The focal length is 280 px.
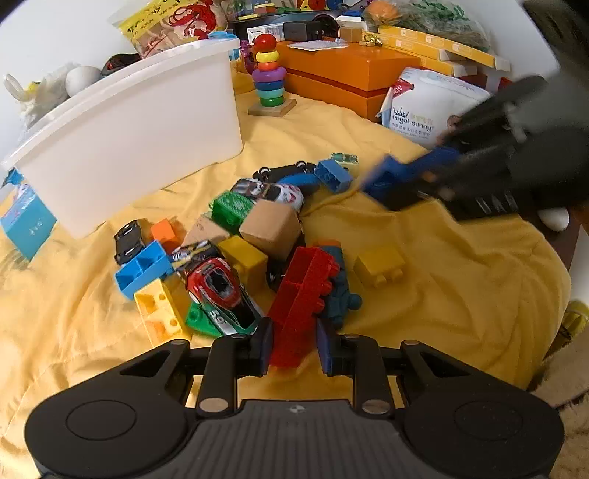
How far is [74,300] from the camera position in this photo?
19.5 centimetres

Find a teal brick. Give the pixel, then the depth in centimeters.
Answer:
(339,291), 17.8 centimeters

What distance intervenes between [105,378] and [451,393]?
0.098 metres

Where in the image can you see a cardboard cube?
(271, 228)

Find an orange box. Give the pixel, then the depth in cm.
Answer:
(350, 70), 30.7 cm

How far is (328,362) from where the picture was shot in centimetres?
10.1

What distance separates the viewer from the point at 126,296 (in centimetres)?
19.6

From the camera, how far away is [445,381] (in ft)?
0.216

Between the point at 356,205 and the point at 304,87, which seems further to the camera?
the point at 304,87

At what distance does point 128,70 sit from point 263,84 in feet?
0.667

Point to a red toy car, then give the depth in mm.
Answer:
(217, 291), 160 mm

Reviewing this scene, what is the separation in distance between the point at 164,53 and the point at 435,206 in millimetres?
402

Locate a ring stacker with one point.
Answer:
(271, 74)

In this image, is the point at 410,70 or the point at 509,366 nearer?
the point at 509,366

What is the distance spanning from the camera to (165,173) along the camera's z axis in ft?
0.890

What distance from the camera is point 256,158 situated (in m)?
0.299

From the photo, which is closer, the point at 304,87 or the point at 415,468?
the point at 415,468

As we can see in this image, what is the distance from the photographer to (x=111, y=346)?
0.177 metres

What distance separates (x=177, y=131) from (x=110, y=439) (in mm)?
280

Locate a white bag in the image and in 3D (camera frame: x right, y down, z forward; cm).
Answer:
(431, 107), at (15.8, -18.0, 25.0)

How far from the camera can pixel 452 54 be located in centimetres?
28.3

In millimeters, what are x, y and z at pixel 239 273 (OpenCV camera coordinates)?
(-35, 6, 177)

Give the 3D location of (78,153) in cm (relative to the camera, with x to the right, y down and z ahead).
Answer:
(-20.8, -10.7, 19.1)
